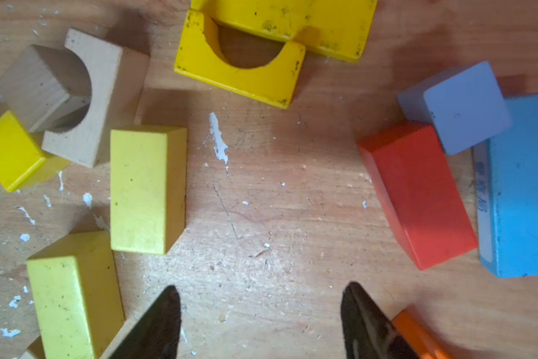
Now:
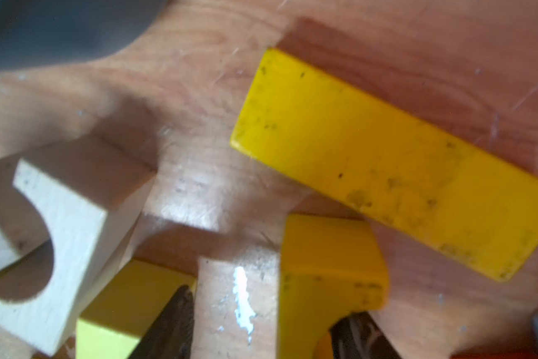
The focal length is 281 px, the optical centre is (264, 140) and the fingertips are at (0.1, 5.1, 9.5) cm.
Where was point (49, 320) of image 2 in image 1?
[89, 137]
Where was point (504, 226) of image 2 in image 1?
[349, 22]
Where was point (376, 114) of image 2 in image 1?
out of view
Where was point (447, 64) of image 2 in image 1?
out of view
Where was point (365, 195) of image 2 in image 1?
[271, 22]
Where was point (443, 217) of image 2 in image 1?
[316, 25]
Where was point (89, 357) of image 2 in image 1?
[119, 157]
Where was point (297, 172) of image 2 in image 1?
[231, 17]
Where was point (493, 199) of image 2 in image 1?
[339, 7]
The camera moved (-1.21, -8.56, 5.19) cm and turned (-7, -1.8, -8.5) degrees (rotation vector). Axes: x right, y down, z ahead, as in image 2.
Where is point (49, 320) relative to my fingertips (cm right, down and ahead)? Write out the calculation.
Match in image 1: (89, 137)
Lens distortion: small
Corrected for the turn = (89, 137) rotated by (7, 1.8, 8.5) degrees = (103, 78)
Parallax in y = 78 - 320 = -242 px
Pixels from centre = 78 - 140 = -62 px
Depth = (focal length · move down - pixels from centre · move ahead) / parallax = (281 · (-8.56) - (-62) · 5.19) / (-242) = (-2405.36 - (-321.78)) / (-242) = -2083.58 / (-242) = 8.6 cm
Right of the camera ≈ -6.6 cm
Down from the camera ≈ 5.2 cm
From the fingertips = (right, down, depth) - fingertips = (-6.6, 5.2, 8.6) - (0.1, 5.1, 9.5) = (-6.7, 0.1, -0.9) cm
Would closing now pinch that exact spot? no
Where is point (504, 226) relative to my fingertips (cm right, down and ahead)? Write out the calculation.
Match in image 1: (349, 22)
Lens distortion: small, but non-square pixels can throw off triangulation
Depth ≈ 7.7 cm
Right of the camera ≈ 6.6 cm
Down from the camera ≈ 2.2 cm
From the fingertips = (right, down, depth) - fingertips = (6.6, 2.2, 7.7) - (0.1, 5.1, 9.5) = (6.5, -2.9, -1.8) cm
Would closing now pinch that exact spot? no
